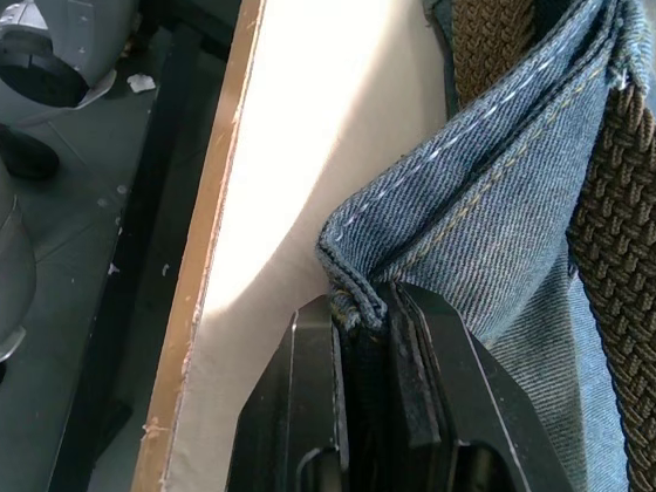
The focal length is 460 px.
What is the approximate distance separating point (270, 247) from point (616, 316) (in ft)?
0.29

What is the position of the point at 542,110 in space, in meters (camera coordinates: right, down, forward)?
(0.047, -0.030, 0.100)

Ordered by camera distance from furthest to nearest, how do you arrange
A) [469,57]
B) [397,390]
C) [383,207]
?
[469,57]
[383,207]
[397,390]

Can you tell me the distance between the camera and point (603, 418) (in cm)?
12.0

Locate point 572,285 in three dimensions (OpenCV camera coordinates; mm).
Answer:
(65, 10, 121)

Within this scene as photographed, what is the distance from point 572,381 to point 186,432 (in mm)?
94

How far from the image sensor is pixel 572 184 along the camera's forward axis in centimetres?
10.7

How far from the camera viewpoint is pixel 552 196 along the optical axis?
0.11 m

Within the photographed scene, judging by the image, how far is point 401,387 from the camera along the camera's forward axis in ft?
0.21

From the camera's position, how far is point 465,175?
0.10m

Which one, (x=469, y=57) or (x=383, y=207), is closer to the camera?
(x=383, y=207)

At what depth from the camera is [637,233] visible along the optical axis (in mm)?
110

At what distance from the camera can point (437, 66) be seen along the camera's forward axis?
16.4 cm

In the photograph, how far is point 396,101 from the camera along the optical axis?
146 mm

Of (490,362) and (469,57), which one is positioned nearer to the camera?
(490,362)

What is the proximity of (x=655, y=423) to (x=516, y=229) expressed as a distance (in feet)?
0.21
